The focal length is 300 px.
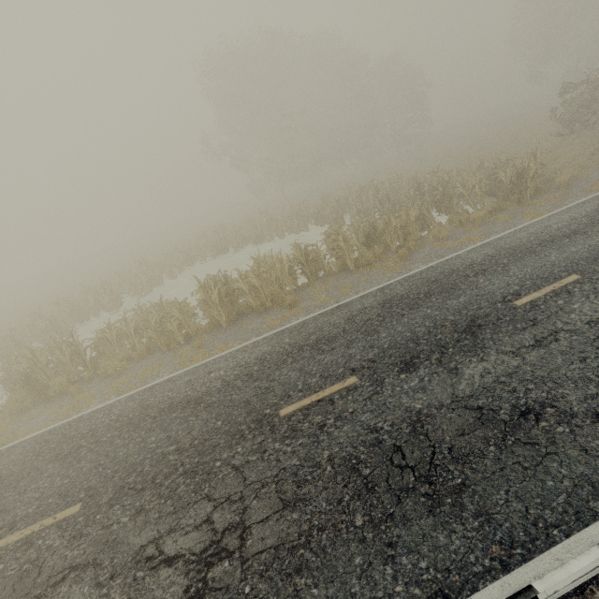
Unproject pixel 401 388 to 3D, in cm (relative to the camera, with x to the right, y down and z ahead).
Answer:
(197, 172, 575)

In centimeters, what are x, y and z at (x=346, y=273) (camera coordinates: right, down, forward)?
(193, -105, 1225)

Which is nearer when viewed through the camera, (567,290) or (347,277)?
(567,290)

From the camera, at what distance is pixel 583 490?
143 inches

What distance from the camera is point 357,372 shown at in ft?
21.5

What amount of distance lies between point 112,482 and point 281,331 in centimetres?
534

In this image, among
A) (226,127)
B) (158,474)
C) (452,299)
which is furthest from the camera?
(226,127)

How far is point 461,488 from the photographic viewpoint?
4.04 metres

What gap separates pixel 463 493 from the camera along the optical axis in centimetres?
397

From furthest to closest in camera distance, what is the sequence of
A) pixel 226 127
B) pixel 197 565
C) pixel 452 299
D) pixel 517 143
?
pixel 226 127 → pixel 517 143 → pixel 452 299 → pixel 197 565

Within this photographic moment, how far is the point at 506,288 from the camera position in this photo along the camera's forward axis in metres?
7.50

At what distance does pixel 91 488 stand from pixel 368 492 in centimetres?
551

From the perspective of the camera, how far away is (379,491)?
430 cm

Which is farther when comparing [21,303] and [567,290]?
[21,303]

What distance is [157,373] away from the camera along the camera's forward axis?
9836mm

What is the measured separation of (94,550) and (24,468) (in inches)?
165

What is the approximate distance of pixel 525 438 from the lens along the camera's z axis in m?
4.33

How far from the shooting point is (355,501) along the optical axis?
4.29 m

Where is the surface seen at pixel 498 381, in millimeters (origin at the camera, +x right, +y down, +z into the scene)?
(3486, 1436, 5250)

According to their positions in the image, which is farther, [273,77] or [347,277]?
[273,77]

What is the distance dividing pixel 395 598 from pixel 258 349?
6201 mm

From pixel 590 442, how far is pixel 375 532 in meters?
3.14
